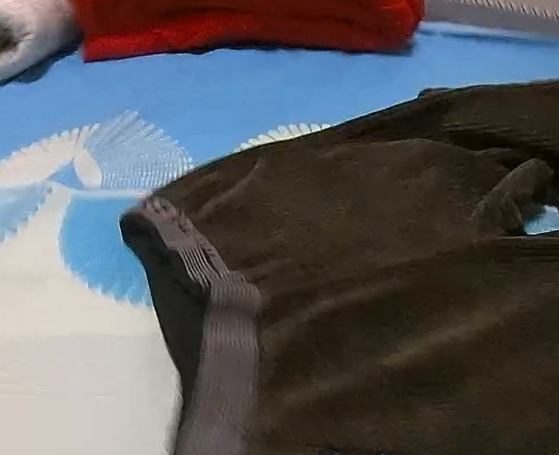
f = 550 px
Which one is farther, camera-wise: the pants near <415, 296> or the surface at <340, 214>?
Answer:
the surface at <340, 214>
Estimate how far the pants near <415, 296> lies from the surface at <501, 158> in the physical scene. (Unit: mm)
Answer:
248mm
camera to the surface at <427, 203> distance pls
(Unit: mm)
Answer:
528mm
Compute the depth of the surface at <501, 158> in camera coordinates. (Unit: mm)
Answer:
574mm
What distance separates the surface at <346, 2> from the camera (mm)?
Answer:
866mm
Estimate, in the real 3D scene, the distance from the surface at <408, 32> to the surface at <340, 214>. (Unit: mm)
Answer:
548mm
distance from camera to the surface at <408, 32> (mm)?
Answer:
919mm
So how far away from us is the surface at <223, 130> in this picture (mm)?
Answer:
681mm
